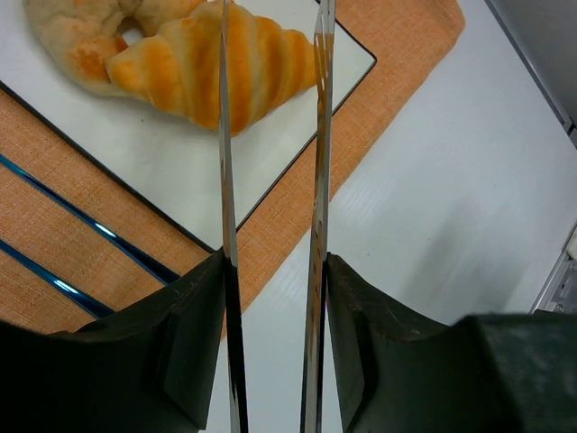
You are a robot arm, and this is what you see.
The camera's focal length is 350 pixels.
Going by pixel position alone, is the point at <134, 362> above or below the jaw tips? The point at <134, 362> appears below the jaw tips in the shot.
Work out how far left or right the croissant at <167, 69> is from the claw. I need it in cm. 6.3 centimeters to the left to line up with the croissant at <167, 69>.
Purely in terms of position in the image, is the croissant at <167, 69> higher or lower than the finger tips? The croissant at <167, 69> is higher in the image.
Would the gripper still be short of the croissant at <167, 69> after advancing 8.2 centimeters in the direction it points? yes
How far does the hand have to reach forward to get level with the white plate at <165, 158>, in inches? About 4.2 inches.
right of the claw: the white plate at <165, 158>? no
